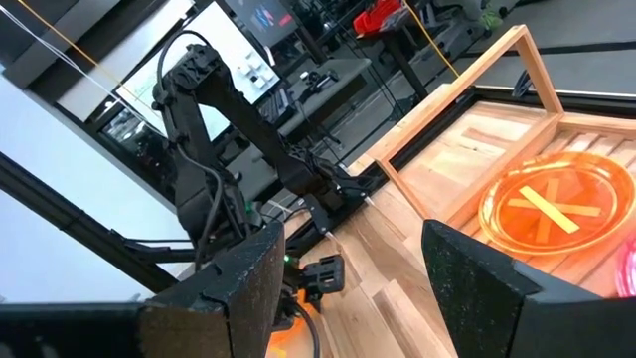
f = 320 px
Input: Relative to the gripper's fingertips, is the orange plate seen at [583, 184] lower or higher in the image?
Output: higher
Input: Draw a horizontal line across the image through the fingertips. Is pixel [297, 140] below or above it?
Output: above
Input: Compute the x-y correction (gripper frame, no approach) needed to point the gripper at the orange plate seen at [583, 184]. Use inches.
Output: right: 11.6 inches / down: 3.2 inches
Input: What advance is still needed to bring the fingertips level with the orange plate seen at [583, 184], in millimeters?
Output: roughly 254 millimeters
